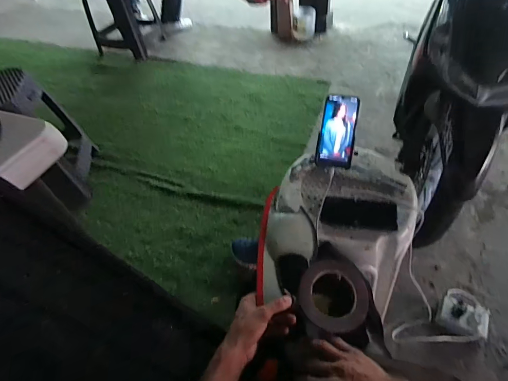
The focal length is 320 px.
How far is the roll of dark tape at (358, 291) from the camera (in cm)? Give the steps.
Edge pixels: (332, 259), (332, 334)
Actual span across the view ≈ 12.7 cm
Span in the image = 334 − 259 = 75 px
Depth = focal length × actual span / span in the image = 320 × 12.7 / 75 = 54.2 cm
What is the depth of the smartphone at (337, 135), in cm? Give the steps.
Edge pixels: (342, 94), (332, 166)
Actual span across the view ≈ 16.6 cm
Span in the image = √((342 − 332)² + (166 − 94)²) = 73 px
Depth = focal length × actual span / span in the image = 320 × 16.6 / 73 = 72.8 cm
